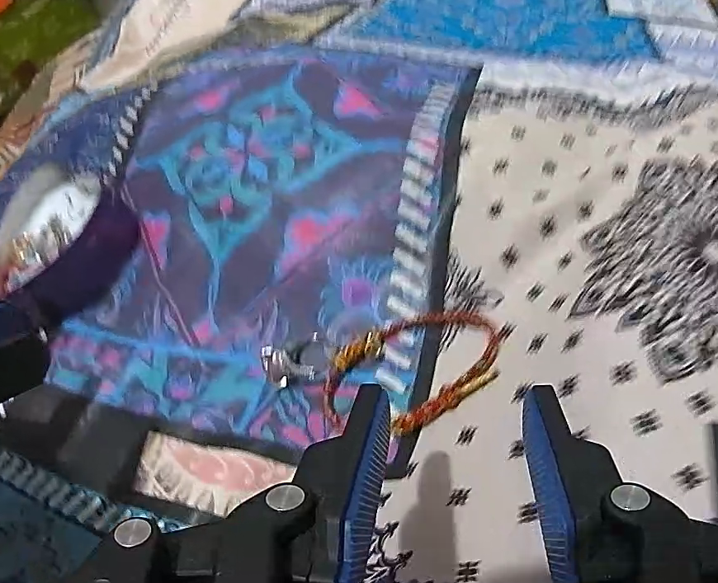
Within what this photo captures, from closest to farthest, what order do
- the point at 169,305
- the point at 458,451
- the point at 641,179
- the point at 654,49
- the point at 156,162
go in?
the point at 458,451 < the point at 641,179 < the point at 169,305 < the point at 156,162 < the point at 654,49

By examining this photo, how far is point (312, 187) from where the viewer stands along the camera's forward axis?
8.84 inches

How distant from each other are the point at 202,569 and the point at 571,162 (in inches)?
8.00

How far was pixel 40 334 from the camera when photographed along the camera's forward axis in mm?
243

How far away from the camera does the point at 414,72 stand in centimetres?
27.7

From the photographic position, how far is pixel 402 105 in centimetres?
25.0

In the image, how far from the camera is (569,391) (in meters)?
0.131

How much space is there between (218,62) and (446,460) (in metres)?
0.291

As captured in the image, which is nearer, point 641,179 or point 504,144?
point 641,179

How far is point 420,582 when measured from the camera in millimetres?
118

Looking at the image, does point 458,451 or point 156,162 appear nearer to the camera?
point 458,451

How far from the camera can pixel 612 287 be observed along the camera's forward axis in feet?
0.473

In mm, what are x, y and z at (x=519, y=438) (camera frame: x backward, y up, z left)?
(-136, -42, -45)

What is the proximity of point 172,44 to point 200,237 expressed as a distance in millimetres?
393

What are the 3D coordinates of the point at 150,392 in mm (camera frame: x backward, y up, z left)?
(-209, -44, 93)

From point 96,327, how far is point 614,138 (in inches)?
10.73

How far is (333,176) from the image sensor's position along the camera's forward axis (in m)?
0.224

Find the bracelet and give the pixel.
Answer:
[433,367]
